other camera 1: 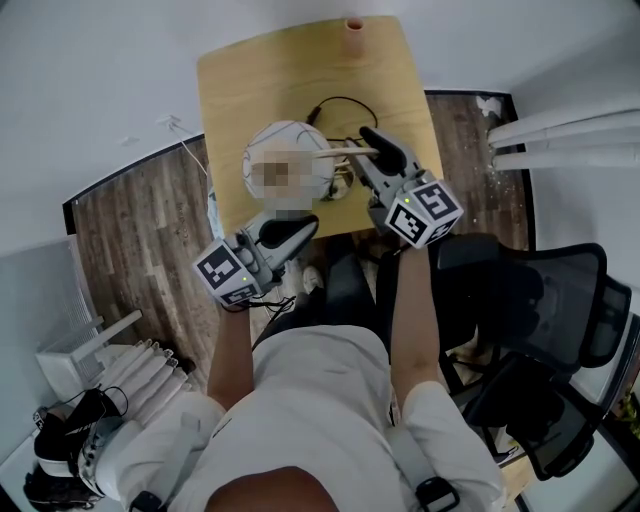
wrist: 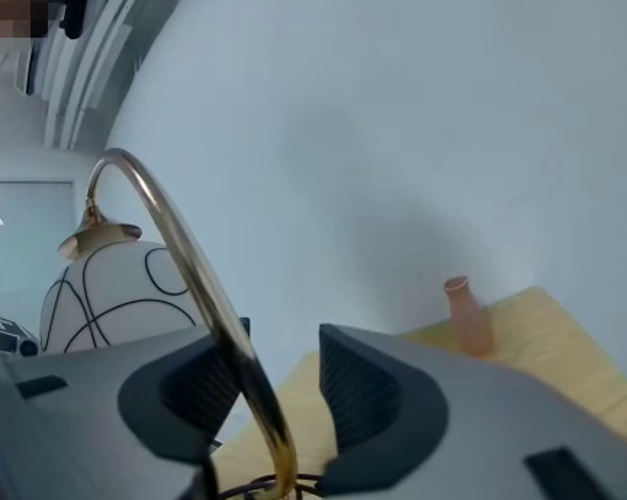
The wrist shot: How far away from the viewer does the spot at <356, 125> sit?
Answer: 46.5 centimeters
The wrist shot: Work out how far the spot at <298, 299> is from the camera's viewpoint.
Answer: 63.1 centimeters
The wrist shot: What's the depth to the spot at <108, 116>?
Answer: 132.4 centimeters
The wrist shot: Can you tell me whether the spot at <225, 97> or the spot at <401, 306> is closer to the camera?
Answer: the spot at <401, 306>
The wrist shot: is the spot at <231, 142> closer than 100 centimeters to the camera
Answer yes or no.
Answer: yes
